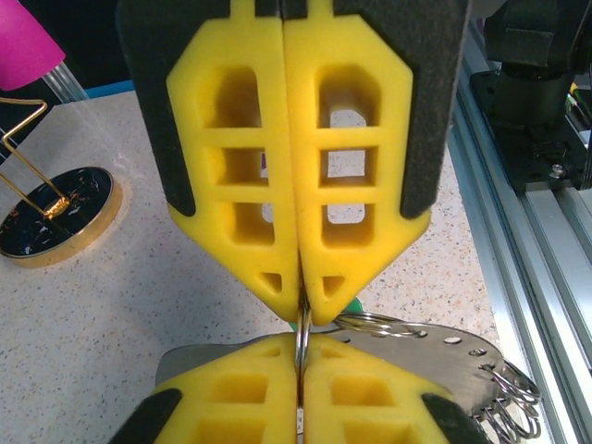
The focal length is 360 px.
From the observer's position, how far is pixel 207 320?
12.59 inches

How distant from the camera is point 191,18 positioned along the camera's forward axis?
5.3cm

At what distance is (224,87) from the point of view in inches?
2.44

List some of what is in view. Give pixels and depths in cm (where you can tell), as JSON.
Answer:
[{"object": "keyring", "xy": [302, 338]}, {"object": "aluminium rail", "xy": [527, 231], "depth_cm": 30.2}]

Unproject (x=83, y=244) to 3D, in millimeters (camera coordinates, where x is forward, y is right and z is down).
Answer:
(417, -248, 27)

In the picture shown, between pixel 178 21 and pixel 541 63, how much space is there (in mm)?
342

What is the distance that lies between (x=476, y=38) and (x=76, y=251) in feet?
1.979

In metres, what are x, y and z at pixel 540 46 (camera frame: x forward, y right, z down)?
(0.287, 0.197, -0.141)

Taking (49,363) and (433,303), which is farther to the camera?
(49,363)

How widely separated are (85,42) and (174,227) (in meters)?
0.525

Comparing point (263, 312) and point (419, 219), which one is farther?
point (263, 312)

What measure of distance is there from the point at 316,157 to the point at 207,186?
0.069ft

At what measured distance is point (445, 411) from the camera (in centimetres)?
5.9

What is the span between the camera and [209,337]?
1.014ft

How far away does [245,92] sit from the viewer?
0.218 feet

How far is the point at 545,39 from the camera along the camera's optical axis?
0.281 meters

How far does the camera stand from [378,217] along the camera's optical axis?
0.216 feet

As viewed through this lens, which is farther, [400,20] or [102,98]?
[102,98]
